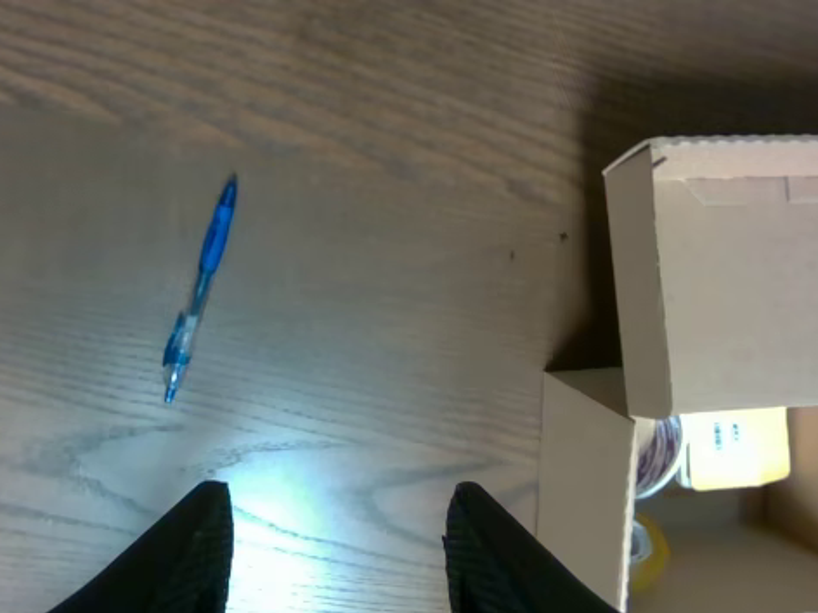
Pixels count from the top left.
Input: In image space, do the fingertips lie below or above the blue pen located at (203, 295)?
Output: The fingertips appear below the blue pen located at (203, 295) in the image.
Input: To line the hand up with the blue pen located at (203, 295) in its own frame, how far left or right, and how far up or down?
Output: You'd move 0.081 m left and 0.073 m down.
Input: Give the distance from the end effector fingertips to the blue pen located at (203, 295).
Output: That's about 0.272 m.
